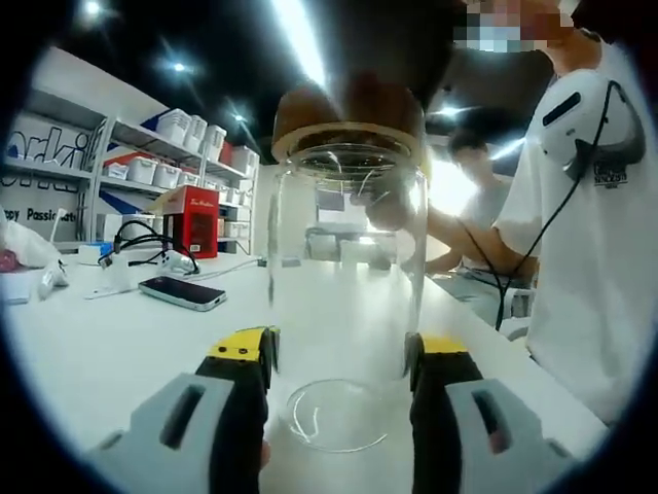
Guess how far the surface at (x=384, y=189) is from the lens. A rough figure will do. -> 8 centimeters
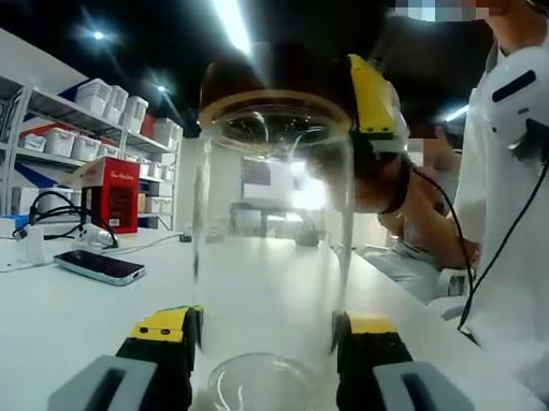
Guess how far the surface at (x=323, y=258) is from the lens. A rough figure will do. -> 9 centimeters
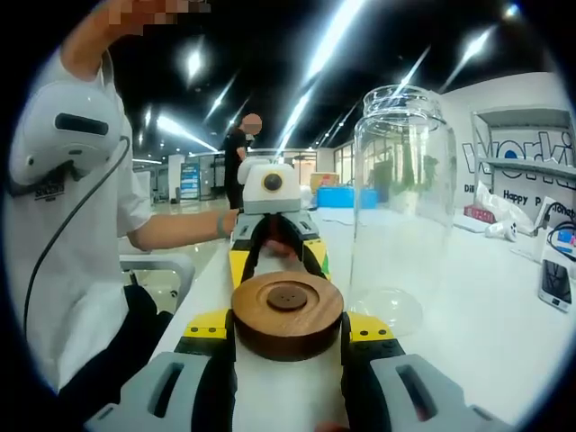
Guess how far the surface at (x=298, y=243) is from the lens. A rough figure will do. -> 22 centimeters
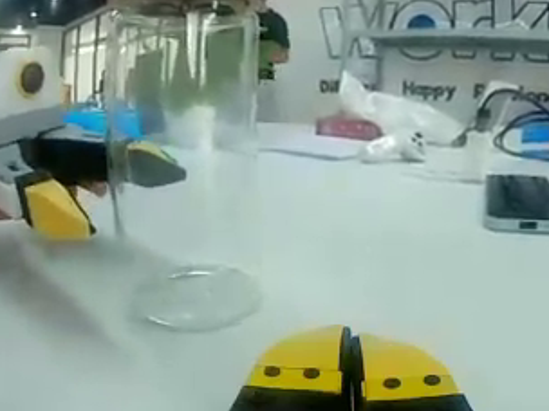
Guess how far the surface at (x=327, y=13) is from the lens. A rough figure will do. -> 289 centimeters
